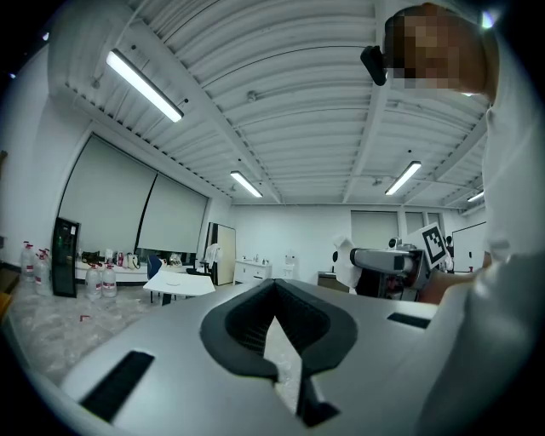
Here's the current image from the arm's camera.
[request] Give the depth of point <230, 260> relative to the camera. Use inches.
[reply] 161.7 in
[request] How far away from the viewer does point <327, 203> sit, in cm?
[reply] 389.3 cm
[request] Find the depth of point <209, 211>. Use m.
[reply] 3.956 m
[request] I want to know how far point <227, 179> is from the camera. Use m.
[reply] 3.440 m
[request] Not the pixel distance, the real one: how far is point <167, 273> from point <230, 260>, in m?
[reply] 2.811 m
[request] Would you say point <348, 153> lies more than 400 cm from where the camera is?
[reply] no
